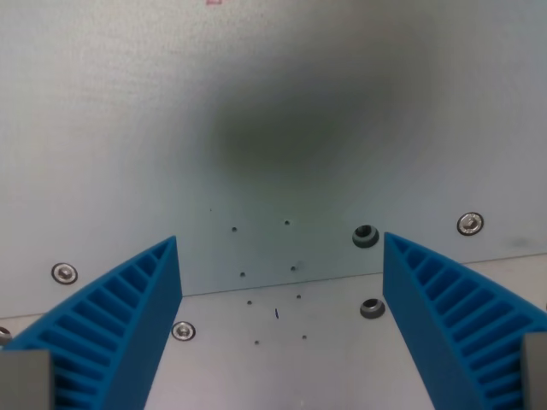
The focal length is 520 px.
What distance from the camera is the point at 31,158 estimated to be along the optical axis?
32.8 cm

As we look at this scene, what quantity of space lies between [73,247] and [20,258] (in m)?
0.038

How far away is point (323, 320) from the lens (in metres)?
0.392

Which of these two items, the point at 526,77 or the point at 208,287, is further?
the point at 208,287

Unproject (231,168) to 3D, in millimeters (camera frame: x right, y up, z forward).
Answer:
(-28, 31, 334)

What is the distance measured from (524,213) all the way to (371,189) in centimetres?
10.7

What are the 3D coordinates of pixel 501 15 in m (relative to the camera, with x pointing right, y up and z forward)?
(0.128, 0.114, 0.297)

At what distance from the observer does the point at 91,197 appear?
0.341 metres

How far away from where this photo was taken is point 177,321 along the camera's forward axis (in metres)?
0.388

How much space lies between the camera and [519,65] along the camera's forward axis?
0.309 meters

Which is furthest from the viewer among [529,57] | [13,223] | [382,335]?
[382,335]

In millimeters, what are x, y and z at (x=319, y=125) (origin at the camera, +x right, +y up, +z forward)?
(28, 57, 322)

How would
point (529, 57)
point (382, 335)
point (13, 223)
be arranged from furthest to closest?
point (382, 335), point (13, 223), point (529, 57)

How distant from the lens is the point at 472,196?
34.7cm

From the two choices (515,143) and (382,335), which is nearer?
(515,143)

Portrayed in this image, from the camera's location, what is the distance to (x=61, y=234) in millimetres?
353

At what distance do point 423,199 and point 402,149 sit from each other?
0.039 meters

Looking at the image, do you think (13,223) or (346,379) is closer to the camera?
(13,223)

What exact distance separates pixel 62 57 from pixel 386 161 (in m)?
0.204

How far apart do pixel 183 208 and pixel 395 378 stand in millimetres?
221

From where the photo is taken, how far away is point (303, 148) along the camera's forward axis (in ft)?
1.078

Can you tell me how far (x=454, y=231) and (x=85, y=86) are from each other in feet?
0.839

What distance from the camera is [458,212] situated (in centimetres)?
35.2
